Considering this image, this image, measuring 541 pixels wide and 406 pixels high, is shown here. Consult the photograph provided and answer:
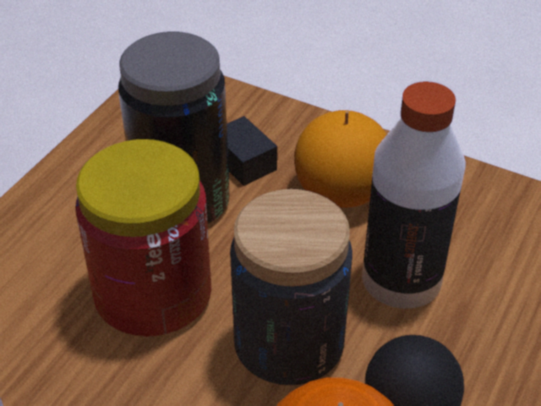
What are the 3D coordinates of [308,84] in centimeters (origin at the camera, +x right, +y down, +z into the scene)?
(3.2, -10.0, 78.3)

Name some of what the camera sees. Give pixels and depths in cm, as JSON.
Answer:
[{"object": "jar", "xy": [144, 236], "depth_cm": 52.9}, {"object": "block", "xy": [249, 151], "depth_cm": 68.3}]

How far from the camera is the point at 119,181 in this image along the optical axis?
21.24 inches

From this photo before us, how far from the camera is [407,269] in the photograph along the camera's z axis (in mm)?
582

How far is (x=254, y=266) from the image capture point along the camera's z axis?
49.9 cm

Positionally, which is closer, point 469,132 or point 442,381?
point 442,381

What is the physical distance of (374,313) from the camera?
60.6cm

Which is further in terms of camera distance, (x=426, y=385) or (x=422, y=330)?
(x=422, y=330)

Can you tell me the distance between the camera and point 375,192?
1.837ft

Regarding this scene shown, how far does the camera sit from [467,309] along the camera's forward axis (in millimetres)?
608

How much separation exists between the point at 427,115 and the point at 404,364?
13.7 cm

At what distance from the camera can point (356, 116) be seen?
25.60 inches

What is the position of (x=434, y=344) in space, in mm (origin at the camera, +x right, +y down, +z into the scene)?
(93, 80, 522)

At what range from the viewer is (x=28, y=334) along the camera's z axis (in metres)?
0.593

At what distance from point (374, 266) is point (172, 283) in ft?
0.435

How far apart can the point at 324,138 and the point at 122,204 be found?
0.170 metres

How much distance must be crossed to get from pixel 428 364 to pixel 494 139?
0.912ft

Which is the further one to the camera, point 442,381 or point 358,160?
point 358,160
